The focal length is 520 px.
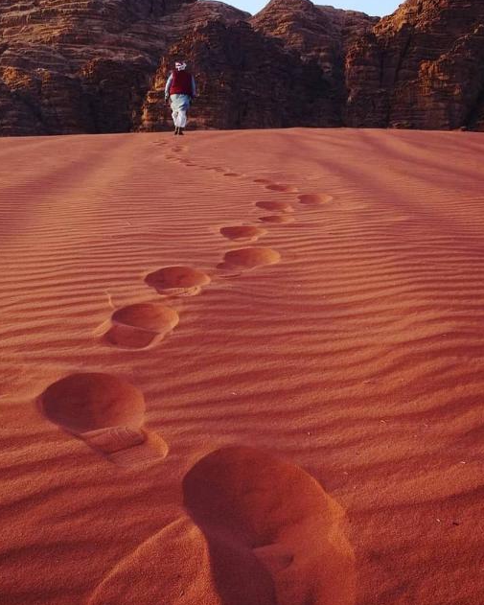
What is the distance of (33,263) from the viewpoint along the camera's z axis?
325cm

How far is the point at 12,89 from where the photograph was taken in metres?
29.8

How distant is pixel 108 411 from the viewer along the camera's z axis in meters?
1.81

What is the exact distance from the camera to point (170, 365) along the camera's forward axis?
2.08m

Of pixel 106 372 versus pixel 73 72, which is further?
pixel 73 72

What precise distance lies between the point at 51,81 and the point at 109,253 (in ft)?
104

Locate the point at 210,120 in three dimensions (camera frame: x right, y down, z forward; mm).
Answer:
(-1850, -10478, 29621)

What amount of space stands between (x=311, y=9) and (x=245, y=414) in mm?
48061

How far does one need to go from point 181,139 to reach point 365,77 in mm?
25792

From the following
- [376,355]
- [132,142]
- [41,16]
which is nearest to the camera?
[376,355]

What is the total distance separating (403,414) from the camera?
1837 mm

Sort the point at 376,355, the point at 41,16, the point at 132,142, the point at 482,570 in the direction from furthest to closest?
the point at 41,16, the point at 132,142, the point at 376,355, the point at 482,570

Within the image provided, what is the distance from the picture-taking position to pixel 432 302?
8.88 feet

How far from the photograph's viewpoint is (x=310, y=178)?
6.08 meters

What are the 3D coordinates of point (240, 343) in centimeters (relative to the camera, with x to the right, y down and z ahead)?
(-1, 18, 230)

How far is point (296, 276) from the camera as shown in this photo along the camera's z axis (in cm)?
309

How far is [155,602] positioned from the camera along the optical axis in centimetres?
113

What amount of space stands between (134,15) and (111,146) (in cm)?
3542

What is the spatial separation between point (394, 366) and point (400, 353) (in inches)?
4.5

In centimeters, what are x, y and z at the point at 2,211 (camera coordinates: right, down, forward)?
(-217, -82, 453)

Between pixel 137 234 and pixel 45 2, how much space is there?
43.5m

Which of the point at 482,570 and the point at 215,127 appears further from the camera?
the point at 215,127

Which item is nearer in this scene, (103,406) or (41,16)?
(103,406)
